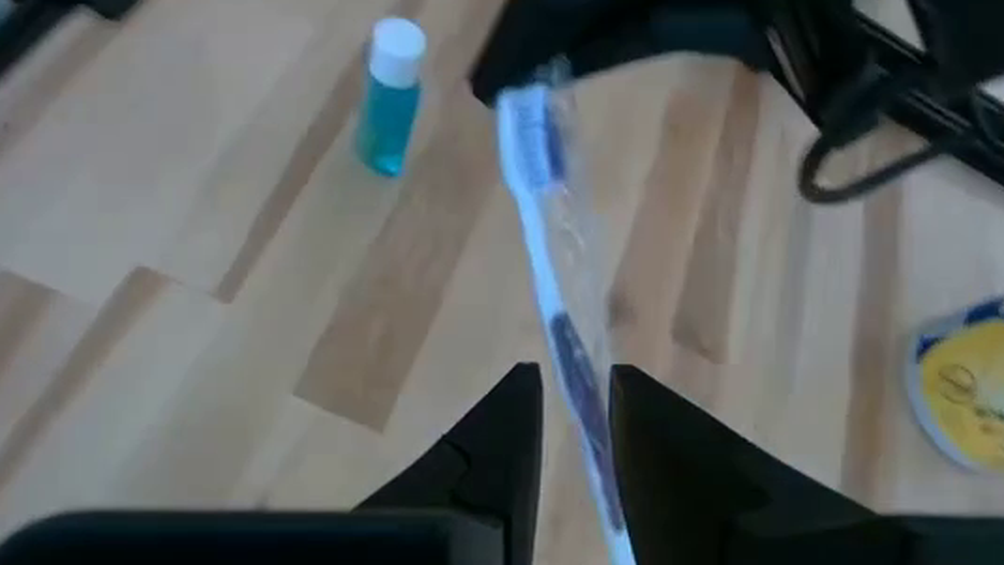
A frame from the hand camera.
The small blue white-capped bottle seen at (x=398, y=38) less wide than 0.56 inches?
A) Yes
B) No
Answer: B)
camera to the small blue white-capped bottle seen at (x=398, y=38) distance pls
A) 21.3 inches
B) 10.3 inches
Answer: B)
